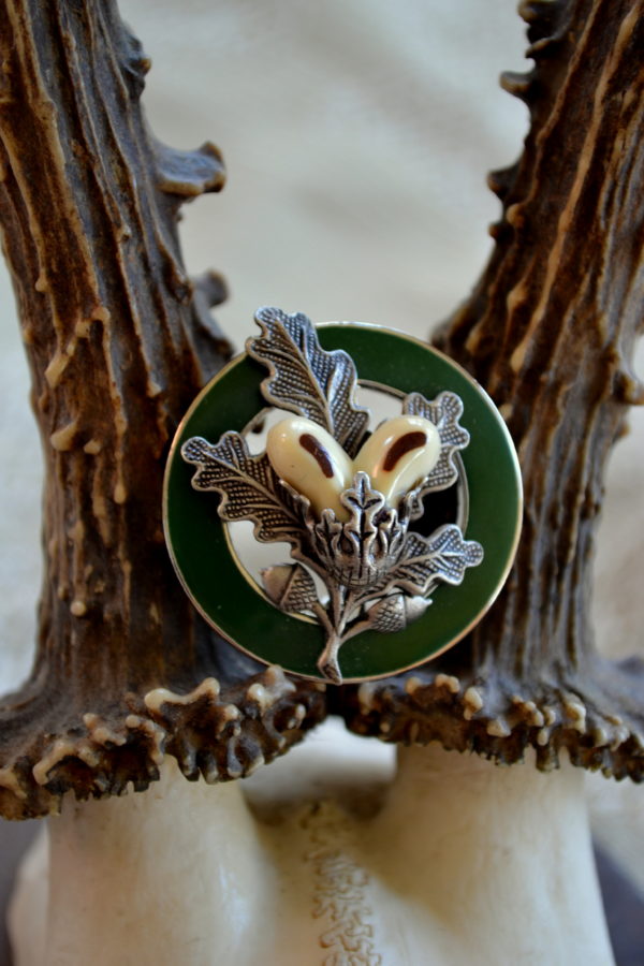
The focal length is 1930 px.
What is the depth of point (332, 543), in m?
0.206
